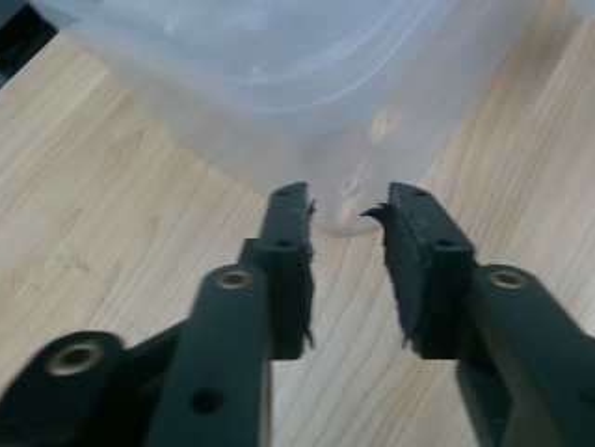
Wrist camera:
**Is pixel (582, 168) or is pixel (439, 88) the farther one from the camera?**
Pixel (439, 88).

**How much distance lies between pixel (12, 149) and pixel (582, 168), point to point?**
38.6 centimetres.

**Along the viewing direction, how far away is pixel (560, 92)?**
20.6 centimetres.

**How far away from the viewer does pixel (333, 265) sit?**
20.2 centimetres.

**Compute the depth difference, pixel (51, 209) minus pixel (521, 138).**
8.1 centimetres.

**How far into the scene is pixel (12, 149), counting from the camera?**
32.5 centimetres.

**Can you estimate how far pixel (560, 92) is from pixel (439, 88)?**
6.3 centimetres.

